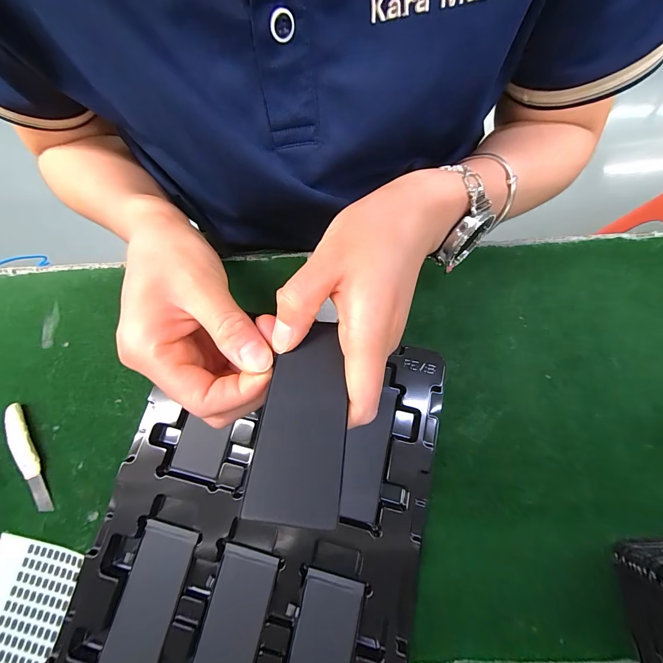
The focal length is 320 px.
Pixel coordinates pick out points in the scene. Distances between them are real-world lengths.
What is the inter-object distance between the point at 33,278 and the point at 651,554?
51.2 cm

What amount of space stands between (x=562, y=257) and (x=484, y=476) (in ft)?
0.645

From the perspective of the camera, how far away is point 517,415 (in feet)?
0.792

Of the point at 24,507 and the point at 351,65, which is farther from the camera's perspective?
the point at 24,507

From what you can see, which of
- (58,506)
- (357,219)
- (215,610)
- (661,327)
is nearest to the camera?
(357,219)

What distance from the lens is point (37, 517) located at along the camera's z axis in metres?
0.230

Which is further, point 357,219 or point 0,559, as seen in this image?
point 0,559

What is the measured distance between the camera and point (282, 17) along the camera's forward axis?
14.4 cm

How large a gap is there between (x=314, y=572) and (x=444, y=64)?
0.310 m

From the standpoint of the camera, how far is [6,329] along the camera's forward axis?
27.7 cm

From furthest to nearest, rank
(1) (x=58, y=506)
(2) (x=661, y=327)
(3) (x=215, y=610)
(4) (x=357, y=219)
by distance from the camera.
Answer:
(2) (x=661, y=327), (1) (x=58, y=506), (3) (x=215, y=610), (4) (x=357, y=219)

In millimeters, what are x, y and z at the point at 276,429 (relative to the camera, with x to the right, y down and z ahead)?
(-24, 43, 139)

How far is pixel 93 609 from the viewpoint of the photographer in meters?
0.202

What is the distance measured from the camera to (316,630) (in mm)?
200

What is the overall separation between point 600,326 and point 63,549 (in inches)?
17.18

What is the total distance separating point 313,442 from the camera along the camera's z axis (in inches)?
5.31

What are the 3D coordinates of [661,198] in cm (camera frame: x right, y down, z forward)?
(73.7, -29.6, 70.5)

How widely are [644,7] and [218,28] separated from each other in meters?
0.241

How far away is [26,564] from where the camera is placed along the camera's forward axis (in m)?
0.219

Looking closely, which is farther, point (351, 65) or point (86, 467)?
point (86, 467)

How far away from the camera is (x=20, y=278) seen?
0.955 feet

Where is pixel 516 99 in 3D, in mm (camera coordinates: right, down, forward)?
(144, -180, 245)

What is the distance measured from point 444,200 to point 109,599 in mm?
329
